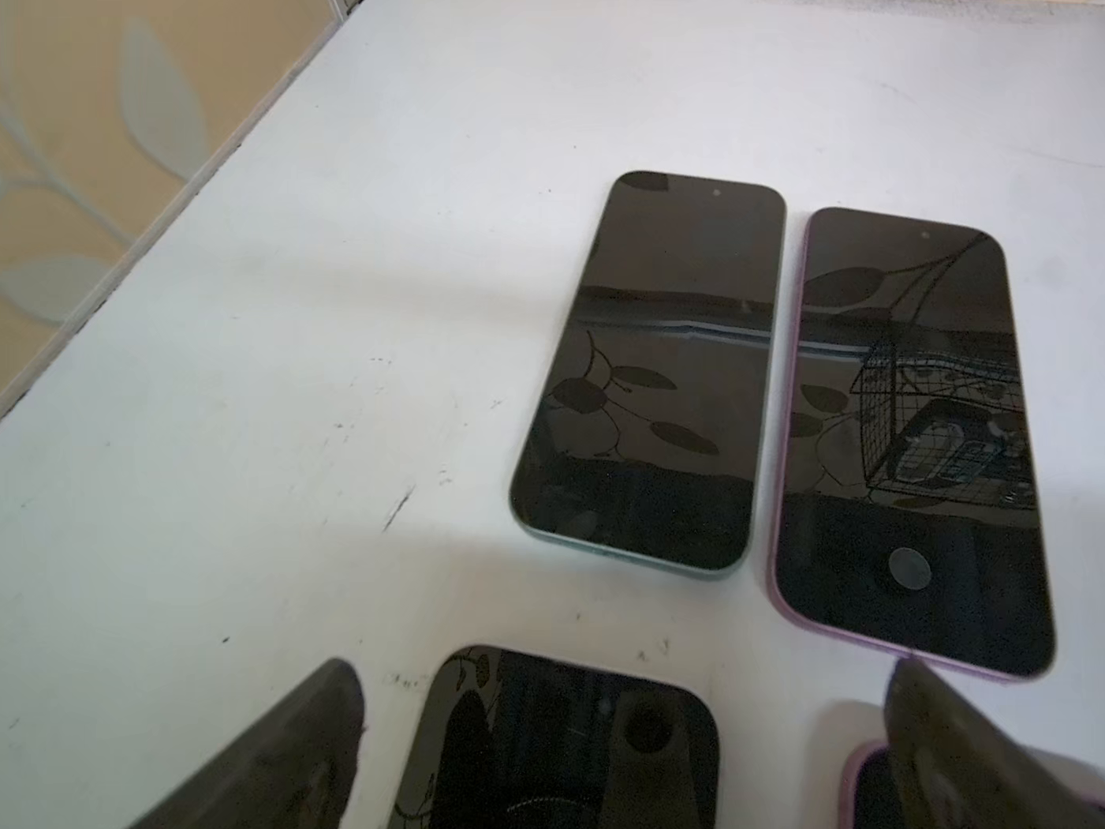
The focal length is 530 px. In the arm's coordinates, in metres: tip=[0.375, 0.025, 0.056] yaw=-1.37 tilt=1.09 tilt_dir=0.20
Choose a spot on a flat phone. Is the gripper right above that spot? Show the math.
Flat phone: pixel (550, 760)
Going straight down, the gripper lands at: (624, 710)
Offset right in the image ≈ -0.017 m
Offset up in the image ≈ -0.009 m
Image right, in the arm's axes = (cos(yaw), sin(yaw)) = (cos(-1.37), sin(-1.37)) = (0.199, -0.980)
Image up, in the arm's axes = (-sin(yaw), cos(yaw)) = (0.980, 0.199)
Move = offset right · image right + offset up · image up = -0.017 · (0.199, -0.980) + (-0.009) · (0.980, 0.199) = (-0.012, 0.015) m
Goal = tip + move = (0.375, 0.025) + (-0.012, 0.015) = (0.363, 0.040) m
Length of the move = √((-0.012)² + 0.015²) = 0.019 m
Lined up (within 0.02 m)? 0.019 < 0.02, so yes
